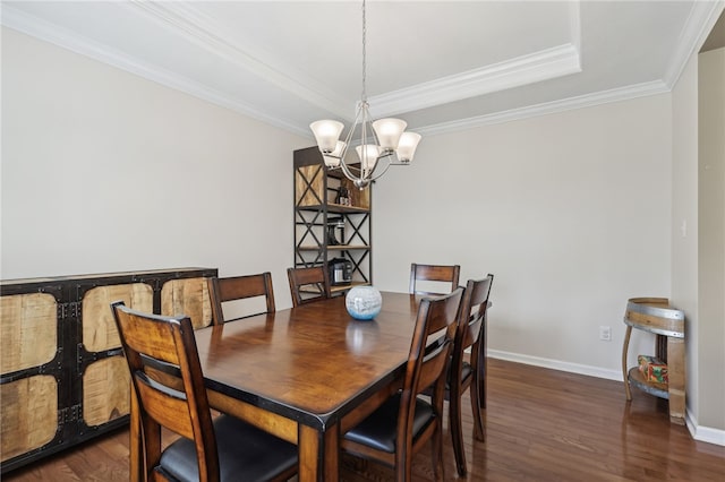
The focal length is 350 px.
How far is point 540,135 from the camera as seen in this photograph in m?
3.21

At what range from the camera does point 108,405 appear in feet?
6.57

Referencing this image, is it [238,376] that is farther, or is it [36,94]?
[36,94]

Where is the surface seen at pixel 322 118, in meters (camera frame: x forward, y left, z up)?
(3.44, 0.40, 1.21)

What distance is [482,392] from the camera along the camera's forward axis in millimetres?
2369

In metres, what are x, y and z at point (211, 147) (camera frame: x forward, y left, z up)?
(2.91, 1.26, 0.78)

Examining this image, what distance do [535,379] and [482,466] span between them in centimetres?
139

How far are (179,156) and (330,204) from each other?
1517 mm

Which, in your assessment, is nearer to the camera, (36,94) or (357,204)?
(36,94)

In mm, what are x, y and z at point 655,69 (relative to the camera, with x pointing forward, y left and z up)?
(2525, -2119, 1242)

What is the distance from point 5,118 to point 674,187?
14.3 ft

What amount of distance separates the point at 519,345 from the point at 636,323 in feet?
3.56

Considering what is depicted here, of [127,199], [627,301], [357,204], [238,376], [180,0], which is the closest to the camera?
[238,376]

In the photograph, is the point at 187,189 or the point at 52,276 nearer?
the point at 52,276

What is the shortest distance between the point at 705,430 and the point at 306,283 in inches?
98.7

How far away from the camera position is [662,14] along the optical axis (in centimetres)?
193

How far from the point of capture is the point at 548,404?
2455 mm

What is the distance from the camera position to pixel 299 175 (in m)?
3.69

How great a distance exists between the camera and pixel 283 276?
3.59m

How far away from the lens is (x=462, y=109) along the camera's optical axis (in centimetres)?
322

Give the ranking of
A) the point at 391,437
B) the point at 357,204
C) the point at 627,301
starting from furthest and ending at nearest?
the point at 357,204, the point at 627,301, the point at 391,437

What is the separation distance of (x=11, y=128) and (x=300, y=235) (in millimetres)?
2327

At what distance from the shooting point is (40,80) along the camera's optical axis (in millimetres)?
1999
